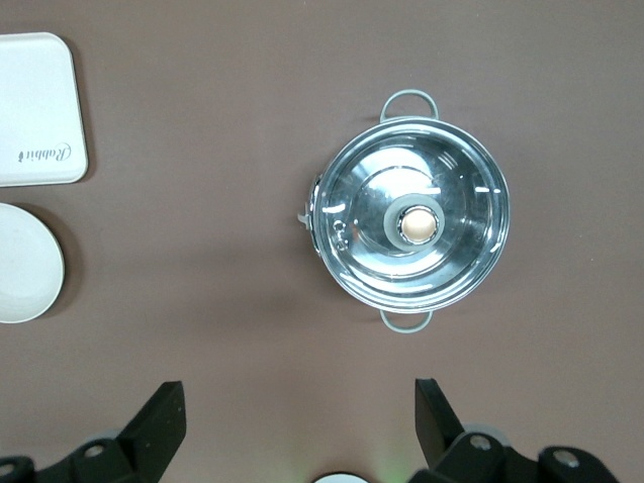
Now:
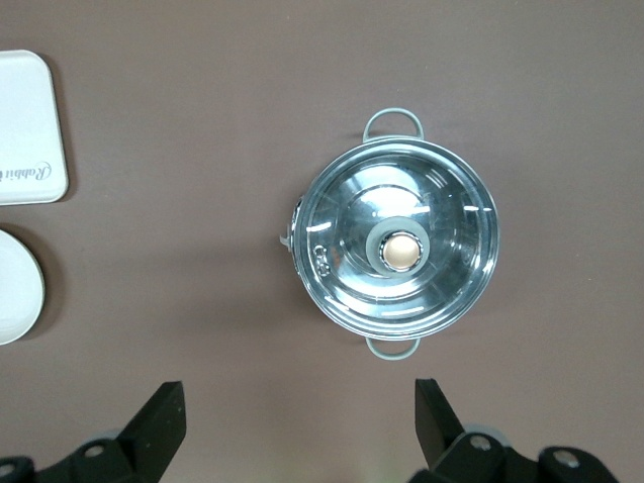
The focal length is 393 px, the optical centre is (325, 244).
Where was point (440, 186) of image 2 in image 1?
[451, 167]
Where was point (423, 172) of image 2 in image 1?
[435, 154]
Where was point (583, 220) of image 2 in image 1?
[588, 202]
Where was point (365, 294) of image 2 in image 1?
[379, 272]
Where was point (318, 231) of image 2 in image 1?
[333, 213]
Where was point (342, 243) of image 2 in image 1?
[356, 222]
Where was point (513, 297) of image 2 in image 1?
[519, 277]
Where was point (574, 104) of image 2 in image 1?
[581, 90]
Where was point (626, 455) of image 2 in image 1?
[625, 428]
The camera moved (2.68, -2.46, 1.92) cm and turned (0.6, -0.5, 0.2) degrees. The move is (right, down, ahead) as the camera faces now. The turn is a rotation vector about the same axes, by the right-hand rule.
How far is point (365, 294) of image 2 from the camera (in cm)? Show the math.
Same point in image 1: (379, 272)
Lens distortion: small
Corrected for the turn = (379, 272) rotated by (-0.6, 0.5, -0.2) degrees = (383, 276)
Parallax in x = 383 − 365 = 18 px
Pixels from centre = 383 − 325 = 58 px
Depth = (focal length × move right − pixels from centre × move ahead) / parallax = (393 × 2.68 − 58 × 1.92) / 18 = (1053.24 − 111.36) / 18 = 941.88 / 18 = 52.3 cm
